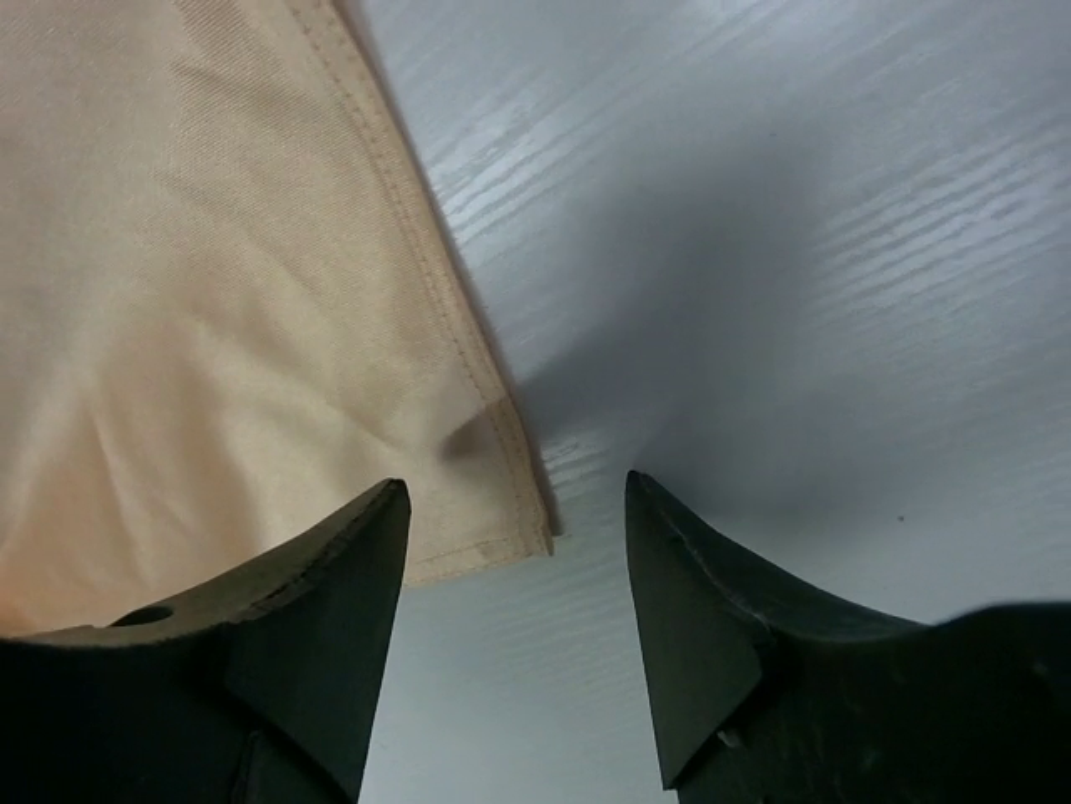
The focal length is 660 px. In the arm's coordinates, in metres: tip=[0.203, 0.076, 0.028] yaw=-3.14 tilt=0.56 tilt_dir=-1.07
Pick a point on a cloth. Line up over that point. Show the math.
Cloth: pixel (243, 342)
Spot straight below the gripper: (526, 476)
Error right in the image ≈ -0.071 m
Error up in the image ≈ 0.028 m
Image right, in the arm's axes = (cos(yaw), sin(yaw)) = (cos(-3.14), sin(-3.14)) = (-1.000, -0.002)
Image up, in the arm's axes = (-sin(yaw), cos(yaw)) = (0.002, -1.000)
Move = error right × image right + error up × image up = -0.071 × (-1.000, -0.002) + 0.028 × (0.002, -1.000) = (0.071, -0.028) m
Goal = tip + move = (0.203, 0.076) + (0.071, -0.028) = (0.274, 0.048) m
Distance to move = √(0.071² + (-0.028)²) = 0.076 m
Lined up already (within 0.02 m)? 0.076 ≥ 0.02, so no
